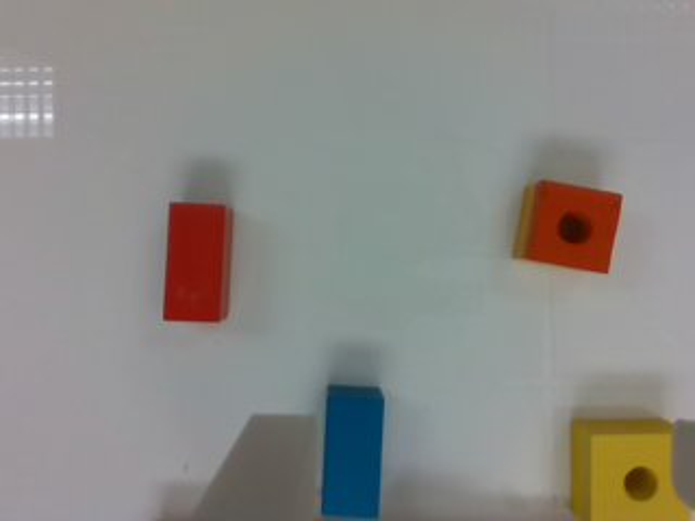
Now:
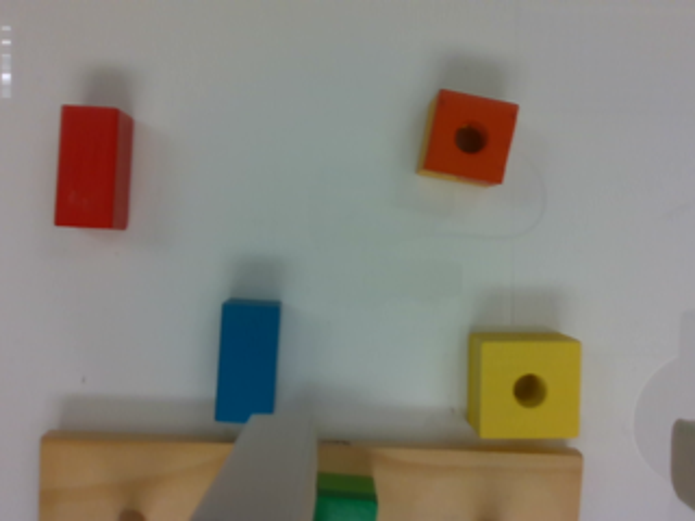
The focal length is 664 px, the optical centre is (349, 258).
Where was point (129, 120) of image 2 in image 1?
[230, 212]
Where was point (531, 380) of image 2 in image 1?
[640, 472]
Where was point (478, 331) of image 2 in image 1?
[581, 417]
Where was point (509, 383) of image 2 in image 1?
[620, 476]
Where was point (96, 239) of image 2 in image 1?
[198, 328]
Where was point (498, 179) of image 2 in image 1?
[604, 269]
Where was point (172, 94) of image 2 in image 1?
[271, 185]
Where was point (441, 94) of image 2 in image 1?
[543, 185]
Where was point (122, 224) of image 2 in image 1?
[225, 314]
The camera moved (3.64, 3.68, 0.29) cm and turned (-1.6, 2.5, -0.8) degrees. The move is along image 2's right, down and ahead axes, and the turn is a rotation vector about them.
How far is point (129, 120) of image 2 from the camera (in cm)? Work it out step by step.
In image 1: (230, 212)
Lens distortion: small
Corrected for the turn = (230, 212) rotated by (1.6, -2.5, 0.8) degrees = (200, 191)
Disparity in x = 200 − 129 = 71 px
Pixels from centre = 200 − 349 = -149 px
Depth = (focal length × move right − pixels from centre × move ahead) ÷ disparity = (664 × 3.64 − (-149) × 0.29) ÷ 71 = (2416.96 − (-43.21)) ÷ 71 = 2460.17 ÷ 71 = 34.7 cm
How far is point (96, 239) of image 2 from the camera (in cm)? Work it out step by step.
In image 1: (198, 328)
Lens distortion: small
Corrected for the turn = (198, 328) rotated by (1.6, -2.5, 0.8) degrees = (167, 308)
Disparity in x = 167 − 96 = 71 px
Pixels from centre = 167 − 349 = -182 px
Depth = (focal length × move right − pixels from centre × move ahead) ÷ disparity = (664 × 3.64 − (-182) × 0.29) ÷ 71 = (2416.96 − (-52.78)) ÷ 71 = 2469.74 ÷ 71 = 34.8 cm
